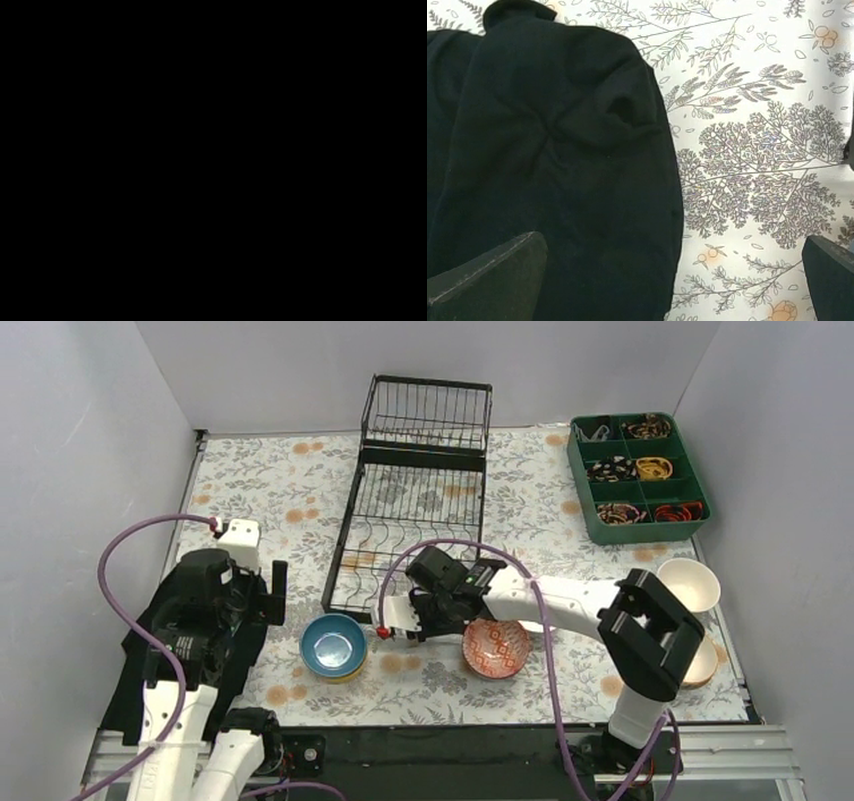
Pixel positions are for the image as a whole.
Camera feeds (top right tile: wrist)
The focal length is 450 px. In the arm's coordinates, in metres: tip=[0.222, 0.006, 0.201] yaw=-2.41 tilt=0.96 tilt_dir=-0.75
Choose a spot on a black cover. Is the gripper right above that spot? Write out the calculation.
Black cover: pixel (540, 199)
Going straight down, the gripper lands at: (710, 232)
Error right in the image ≈ -0.128 m
Error up in the image ≈ 0.025 m
Image right, in the arm's axes = (cos(yaw), sin(yaw)) = (cos(-2.41), sin(-2.41)) = (-0.744, -0.668)
Image up, in the arm's axes = (-sin(yaw), cos(yaw)) = (0.668, -0.744)
Move = error right · image right + error up · image up = -0.128 · (-0.744, -0.668) + 0.025 · (0.668, -0.744) = (0.112, 0.067) m
New position = tip + move = (0.222, 0.006) + (0.112, 0.067) = (0.334, 0.073) m
Length of the move = √(0.112² + 0.067²) = 0.131 m
Lined up (within 0.02 m)? 0.131 ≥ 0.02, so no
